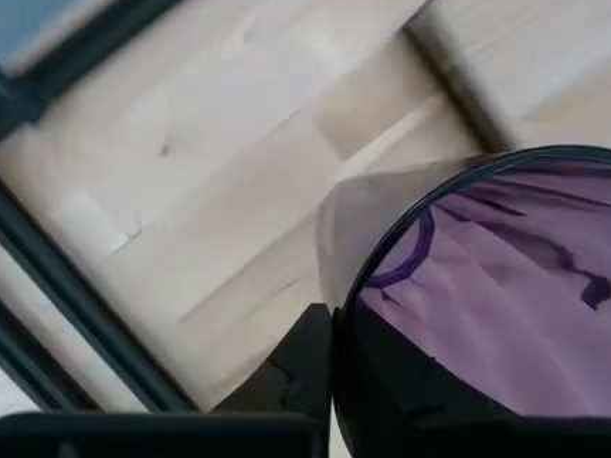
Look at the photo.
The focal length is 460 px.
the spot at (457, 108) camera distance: 326 mm.
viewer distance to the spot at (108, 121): 303 mm.
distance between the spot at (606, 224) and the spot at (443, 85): 217 mm.
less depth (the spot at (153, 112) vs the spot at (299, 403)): The spot at (299, 403).
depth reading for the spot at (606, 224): 130 mm.
